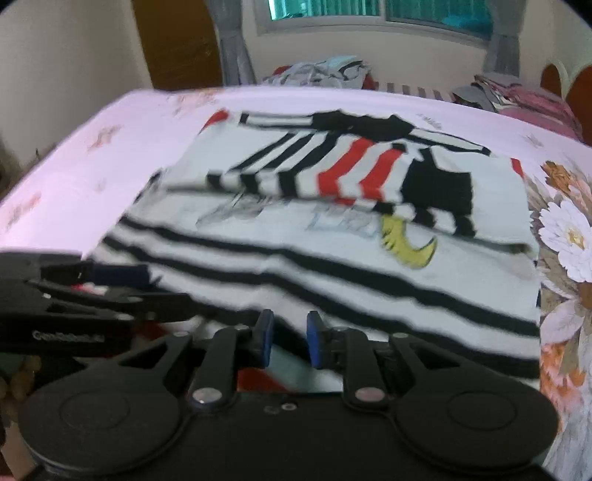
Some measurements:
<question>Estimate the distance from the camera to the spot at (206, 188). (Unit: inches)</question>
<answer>11.8 inches</answer>
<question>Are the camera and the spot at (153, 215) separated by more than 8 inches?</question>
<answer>Yes</answer>
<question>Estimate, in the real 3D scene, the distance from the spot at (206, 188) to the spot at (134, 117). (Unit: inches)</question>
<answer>20.5 inches</answer>
